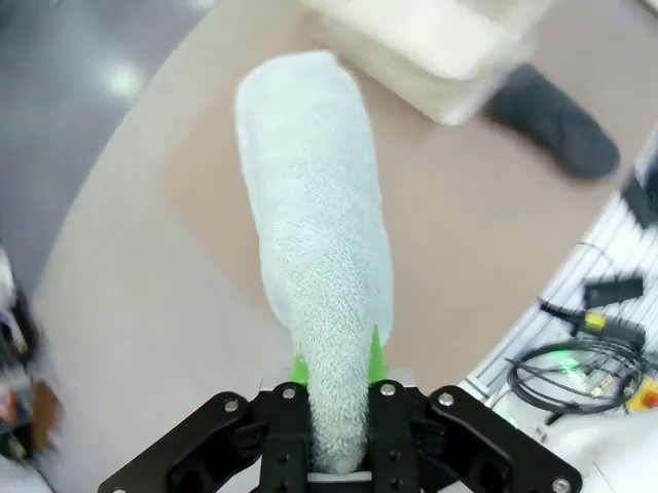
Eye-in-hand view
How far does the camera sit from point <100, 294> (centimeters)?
approx. 170.6 centimeters

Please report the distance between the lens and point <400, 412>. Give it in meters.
approx. 0.099 meters

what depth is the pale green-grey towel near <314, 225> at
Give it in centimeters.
approx. 14.8 centimeters

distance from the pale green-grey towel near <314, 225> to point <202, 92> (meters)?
approx. 1.668 meters

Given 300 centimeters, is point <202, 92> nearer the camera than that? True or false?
true

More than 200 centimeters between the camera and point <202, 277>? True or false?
false

